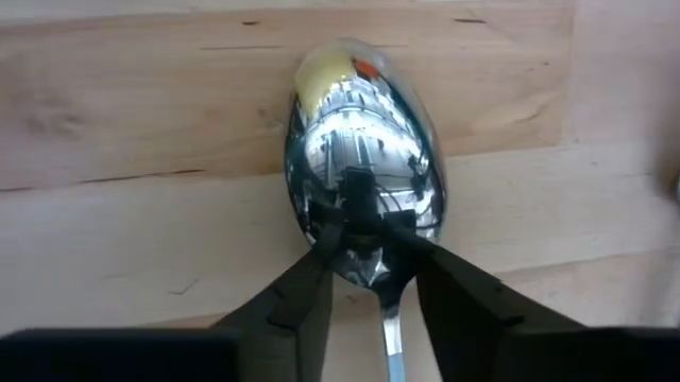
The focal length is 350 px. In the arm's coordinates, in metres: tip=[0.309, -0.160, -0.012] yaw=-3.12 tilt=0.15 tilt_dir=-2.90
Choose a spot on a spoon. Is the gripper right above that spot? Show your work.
Spoon: pixel (362, 216)
Where the gripper would land: (374, 254)
Gap right in the image ≈ -0.008 m
Gap up in the image ≈ 0.019 m
Image right, in the arm's axes = (cos(yaw), sin(yaw)) = (cos(-3.12), sin(-3.12)) = (-1.000, -0.022)
Image up, in the arm's axes = (-sin(yaw), cos(yaw)) = (0.022, -1.000)
Move = gap right × image right + gap up × image up = -0.008 × (-1.000, -0.022) + 0.019 × (0.022, -1.000) = (0.008, -0.019) m
Goal = tip + move = (0.309, -0.160) + (0.008, -0.019) = (0.317, -0.179) m
Distance to move = √(0.008² + (-0.019)²) = 0.021 m
Lined up (within 0.02 m)? 0.021 ≥ 0.02, so no
